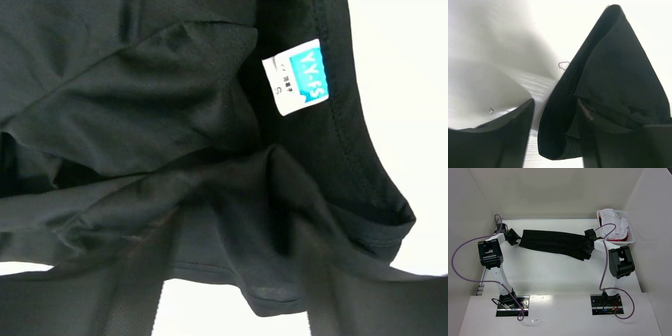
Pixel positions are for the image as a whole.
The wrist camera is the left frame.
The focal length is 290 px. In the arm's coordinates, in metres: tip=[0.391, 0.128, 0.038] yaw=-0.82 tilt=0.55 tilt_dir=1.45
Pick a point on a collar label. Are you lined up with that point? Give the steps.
Collar label: pixel (296, 77)
Where the gripper would land: (233, 214)
Error right in the picture ≈ 0.023 m
Error up in the picture ≈ 0.065 m
Picture right, in the arm's axes = (cos(yaw), sin(yaw)) = (cos(-0.82), sin(-0.82)) = (0.682, -0.731)
Picture up, in the arm's axes = (-sin(yaw), cos(yaw)) = (0.731, 0.682)
Move = error right × picture right + error up × picture up = 0.023 × (0.682, -0.731) + 0.065 × (0.731, 0.682) = (0.063, 0.028) m
New position = tip + move = (0.391, 0.128) + (0.063, 0.028) = (0.454, 0.156) m
Distance to move = √(0.063² + 0.028²) = 0.069 m
Lined up (within 0.02 m)? 0.069 ≥ 0.02, so no
